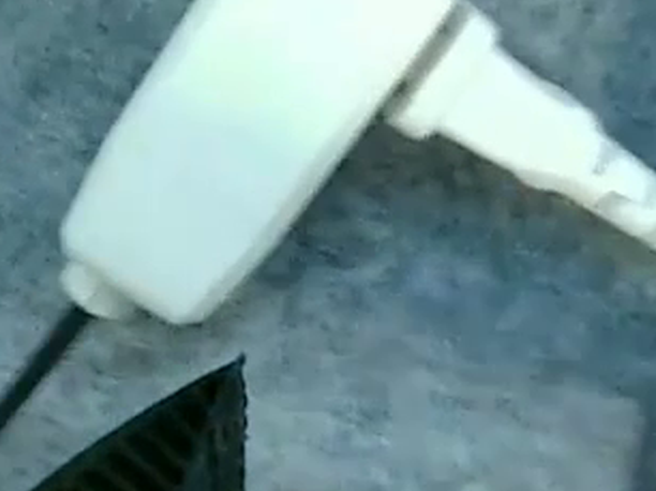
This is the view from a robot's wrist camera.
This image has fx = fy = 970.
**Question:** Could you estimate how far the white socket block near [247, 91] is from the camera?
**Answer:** 3.8 in.

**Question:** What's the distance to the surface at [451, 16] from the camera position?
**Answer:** 3.9 in.

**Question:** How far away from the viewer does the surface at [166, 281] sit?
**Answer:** 4.2 in.

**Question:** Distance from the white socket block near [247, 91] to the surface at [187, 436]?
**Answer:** 1.7 in.

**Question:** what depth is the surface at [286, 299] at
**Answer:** 5.3 in.

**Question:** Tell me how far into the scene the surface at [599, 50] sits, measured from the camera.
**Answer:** 4.9 in.

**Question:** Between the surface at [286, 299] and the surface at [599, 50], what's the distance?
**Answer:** 2.1 in.

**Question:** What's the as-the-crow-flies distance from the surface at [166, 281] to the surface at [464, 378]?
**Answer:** 1.9 in.

